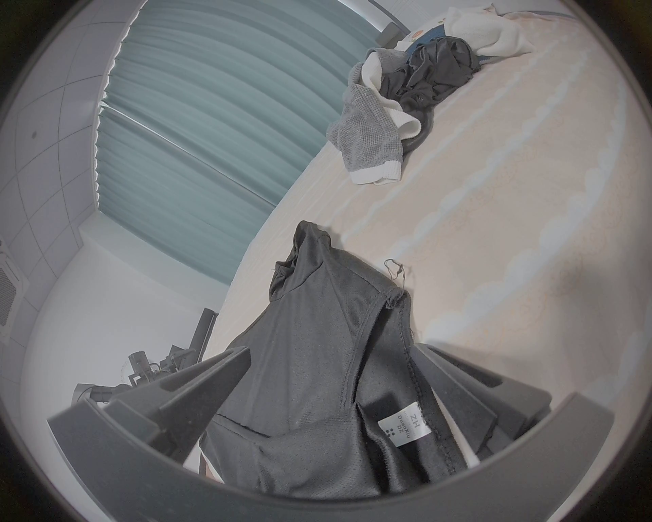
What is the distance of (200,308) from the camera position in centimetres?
211.3

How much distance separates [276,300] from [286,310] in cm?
5.8

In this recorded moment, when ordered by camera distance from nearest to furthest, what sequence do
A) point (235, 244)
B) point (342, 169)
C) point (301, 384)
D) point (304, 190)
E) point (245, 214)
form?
1. point (301, 384)
2. point (342, 169)
3. point (304, 190)
4. point (245, 214)
5. point (235, 244)

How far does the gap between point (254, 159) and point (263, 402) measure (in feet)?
5.419

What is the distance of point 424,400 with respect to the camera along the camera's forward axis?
0.237ft

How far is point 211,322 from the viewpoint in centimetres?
208.9

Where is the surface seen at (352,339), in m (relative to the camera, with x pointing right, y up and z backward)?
(0.022, -0.064, -0.137)

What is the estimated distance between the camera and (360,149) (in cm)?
22.8

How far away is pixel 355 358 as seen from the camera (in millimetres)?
120

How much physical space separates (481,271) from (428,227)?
0.059 meters

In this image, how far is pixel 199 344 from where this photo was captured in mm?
1828

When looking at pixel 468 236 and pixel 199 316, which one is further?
pixel 199 316

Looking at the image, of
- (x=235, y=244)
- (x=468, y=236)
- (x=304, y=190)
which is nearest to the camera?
(x=468, y=236)

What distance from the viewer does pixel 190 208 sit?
160.9 cm

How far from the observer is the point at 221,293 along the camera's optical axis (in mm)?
2402

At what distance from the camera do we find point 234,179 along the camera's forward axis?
4.740 ft

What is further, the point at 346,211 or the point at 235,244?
the point at 235,244

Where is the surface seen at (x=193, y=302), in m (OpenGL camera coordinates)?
(-1.846, -0.575, -2.075)

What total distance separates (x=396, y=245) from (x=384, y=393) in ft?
0.380

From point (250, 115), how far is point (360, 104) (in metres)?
1.451

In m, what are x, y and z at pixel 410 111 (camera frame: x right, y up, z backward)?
(0.125, 0.218, -0.194)

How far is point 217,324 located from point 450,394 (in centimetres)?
116.2

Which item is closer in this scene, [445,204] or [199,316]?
[445,204]
